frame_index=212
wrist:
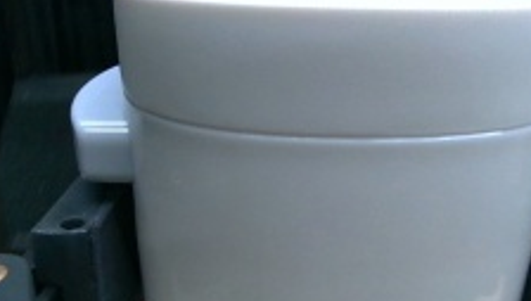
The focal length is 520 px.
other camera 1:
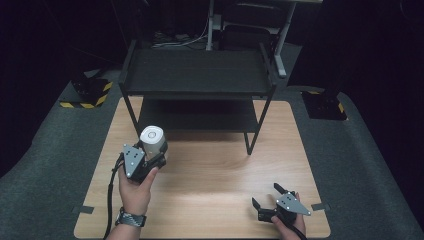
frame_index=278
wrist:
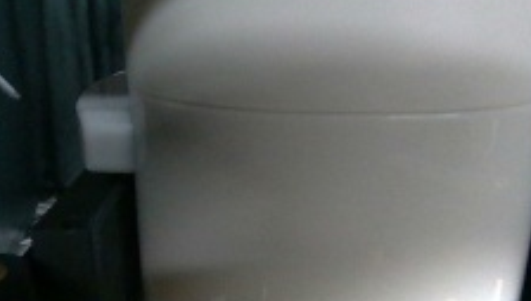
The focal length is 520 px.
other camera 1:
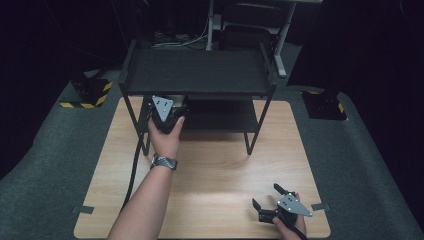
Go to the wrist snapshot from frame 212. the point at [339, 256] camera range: 63 millimetres.
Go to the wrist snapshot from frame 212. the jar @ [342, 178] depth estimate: 59 millimetres.
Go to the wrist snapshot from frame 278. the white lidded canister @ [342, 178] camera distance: 61 millimetres.
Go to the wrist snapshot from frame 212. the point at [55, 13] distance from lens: 1727 millimetres.
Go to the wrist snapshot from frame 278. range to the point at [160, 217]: 72 millimetres.
